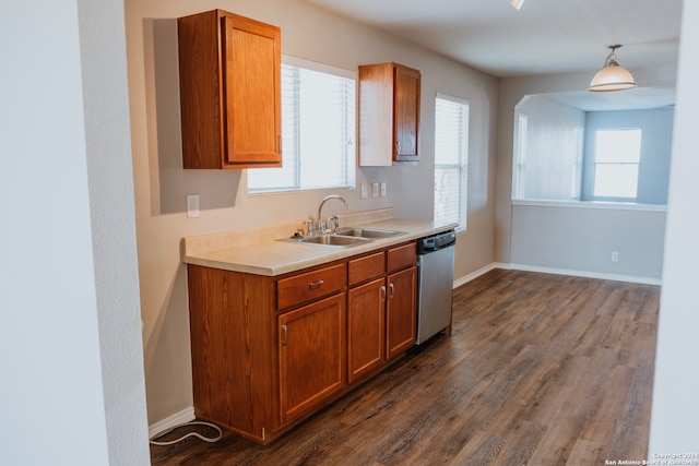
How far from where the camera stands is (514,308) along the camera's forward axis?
5203mm

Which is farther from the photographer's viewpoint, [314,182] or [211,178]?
[314,182]

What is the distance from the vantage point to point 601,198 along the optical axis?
1098 cm

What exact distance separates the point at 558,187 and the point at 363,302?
7500mm

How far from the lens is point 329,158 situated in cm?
397

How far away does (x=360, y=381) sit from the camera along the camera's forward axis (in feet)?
10.9

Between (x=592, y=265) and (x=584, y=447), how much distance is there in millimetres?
4393

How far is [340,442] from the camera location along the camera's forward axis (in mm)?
2695

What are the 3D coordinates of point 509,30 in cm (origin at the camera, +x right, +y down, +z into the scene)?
(131, -166, 432)

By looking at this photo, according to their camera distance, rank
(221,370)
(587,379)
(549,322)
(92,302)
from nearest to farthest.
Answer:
(92,302) < (221,370) < (587,379) < (549,322)

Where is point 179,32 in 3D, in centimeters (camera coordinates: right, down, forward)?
(-86, -102, 268)

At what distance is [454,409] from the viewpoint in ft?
10.1

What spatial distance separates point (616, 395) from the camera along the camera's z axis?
327 centimetres

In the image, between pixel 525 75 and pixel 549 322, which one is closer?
pixel 549 322

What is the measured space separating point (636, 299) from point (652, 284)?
2.88 ft

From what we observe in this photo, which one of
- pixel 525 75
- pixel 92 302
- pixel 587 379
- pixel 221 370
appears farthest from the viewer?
pixel 525 75

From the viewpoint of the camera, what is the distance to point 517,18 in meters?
3.95

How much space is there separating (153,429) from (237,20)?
2137 mm

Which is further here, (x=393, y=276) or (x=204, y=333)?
(x=393, y=276)

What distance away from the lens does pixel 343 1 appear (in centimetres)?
353

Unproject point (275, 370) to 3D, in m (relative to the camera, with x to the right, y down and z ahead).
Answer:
(-0.36, 0.68, 2.60)

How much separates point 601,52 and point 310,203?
3475 mm

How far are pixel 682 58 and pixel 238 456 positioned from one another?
2485 millimetres
